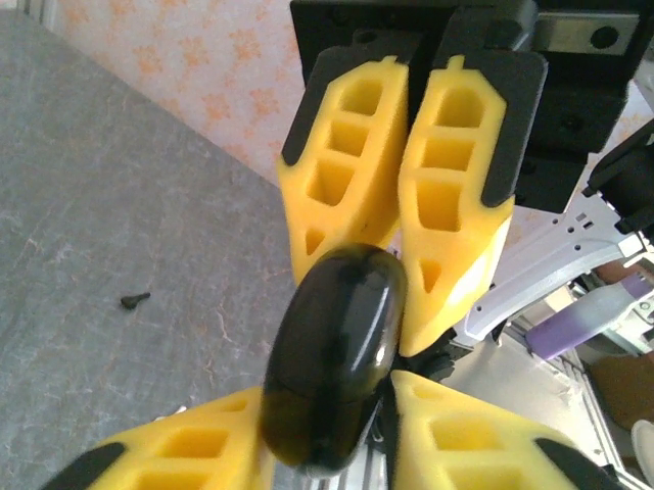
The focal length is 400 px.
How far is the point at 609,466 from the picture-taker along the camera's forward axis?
699mm

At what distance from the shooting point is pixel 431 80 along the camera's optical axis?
0.322ft

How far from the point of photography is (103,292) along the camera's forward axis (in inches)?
16.18

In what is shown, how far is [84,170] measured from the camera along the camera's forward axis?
50.2cm

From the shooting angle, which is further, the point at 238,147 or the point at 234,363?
the point at 238,147

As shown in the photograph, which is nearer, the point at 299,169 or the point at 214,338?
the point at 299,169

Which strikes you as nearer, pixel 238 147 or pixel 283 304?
pixel 283 304

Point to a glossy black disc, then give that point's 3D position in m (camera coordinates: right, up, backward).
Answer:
(337, 357), at (0.003, -0.019, -0.069)

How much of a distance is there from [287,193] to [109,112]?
62.2cm

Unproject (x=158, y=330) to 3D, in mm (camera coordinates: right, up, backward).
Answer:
(-170, -88, -418)

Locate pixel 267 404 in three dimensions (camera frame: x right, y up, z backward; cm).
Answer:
(-1.0, -2.8, -7.1)

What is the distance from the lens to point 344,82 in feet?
0.344

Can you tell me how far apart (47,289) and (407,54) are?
40.9 centimetres

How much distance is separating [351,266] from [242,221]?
1.794 feet

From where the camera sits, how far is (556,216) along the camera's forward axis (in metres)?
0.397

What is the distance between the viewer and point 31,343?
344 millimetres

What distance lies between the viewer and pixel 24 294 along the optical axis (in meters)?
0.367

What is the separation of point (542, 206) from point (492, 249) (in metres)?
0.074
